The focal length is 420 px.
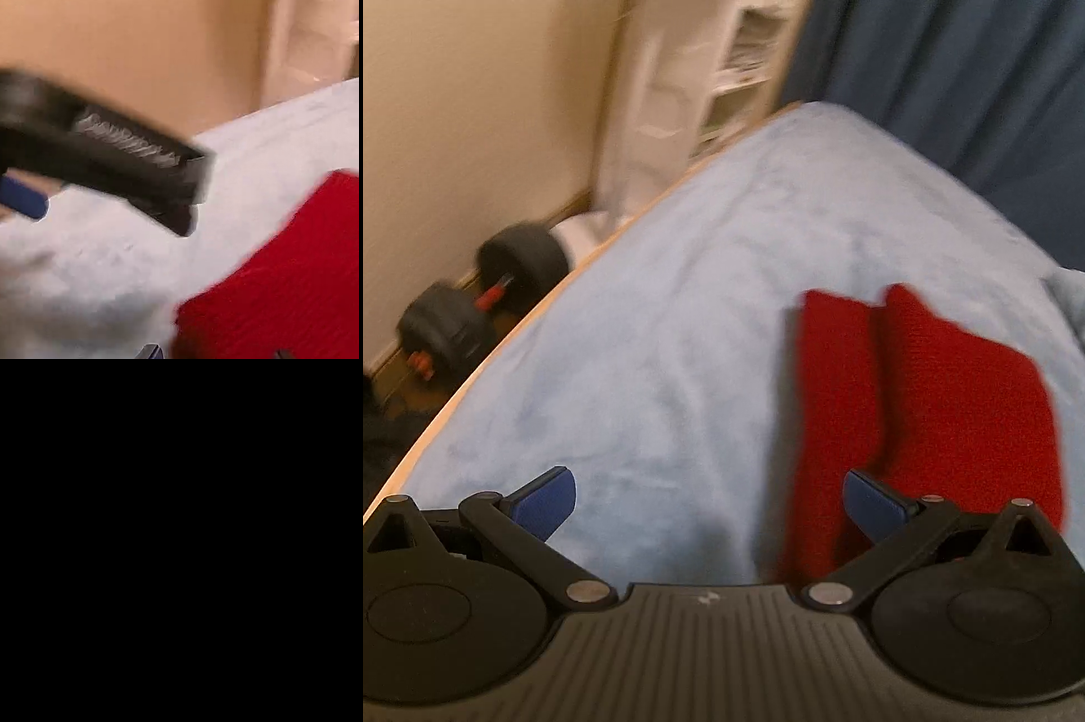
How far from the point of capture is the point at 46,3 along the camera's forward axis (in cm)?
74.0

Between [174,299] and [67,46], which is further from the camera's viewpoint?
[67,46]

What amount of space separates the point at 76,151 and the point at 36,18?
0.715 metres

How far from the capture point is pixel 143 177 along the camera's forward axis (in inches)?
6.28

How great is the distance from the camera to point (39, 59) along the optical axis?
2.599ft

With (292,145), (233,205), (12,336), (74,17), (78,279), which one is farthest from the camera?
(74,17)

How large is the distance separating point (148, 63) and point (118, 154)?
872 mm

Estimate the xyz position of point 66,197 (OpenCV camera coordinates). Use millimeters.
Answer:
(-105, 15, 384)

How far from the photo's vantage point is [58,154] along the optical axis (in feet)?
0.485

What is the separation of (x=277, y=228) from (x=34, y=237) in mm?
209

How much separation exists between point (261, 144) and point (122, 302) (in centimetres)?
26.7

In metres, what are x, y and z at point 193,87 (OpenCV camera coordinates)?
(0.035, -0.248, 1.119)

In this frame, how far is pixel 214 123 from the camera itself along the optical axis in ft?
4.068

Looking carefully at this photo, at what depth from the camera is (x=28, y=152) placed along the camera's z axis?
148 mm

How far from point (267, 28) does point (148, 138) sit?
34.13 inches

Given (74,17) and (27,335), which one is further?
(74,17)

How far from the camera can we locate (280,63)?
1.148 metres

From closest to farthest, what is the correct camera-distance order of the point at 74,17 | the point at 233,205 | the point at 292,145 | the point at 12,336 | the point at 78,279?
1. the point at 12,336
2. the point at 78,279
3. the point at 233,205
4. the point at 292,145
5. the point at 74,17

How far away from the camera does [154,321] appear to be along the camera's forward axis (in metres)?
0.271

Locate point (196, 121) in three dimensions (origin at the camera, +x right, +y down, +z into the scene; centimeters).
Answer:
(4.7, -16.6, 118.7)

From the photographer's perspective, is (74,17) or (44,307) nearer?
(44,307)

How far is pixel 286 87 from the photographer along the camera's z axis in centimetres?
117.7

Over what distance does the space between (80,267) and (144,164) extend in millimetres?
181
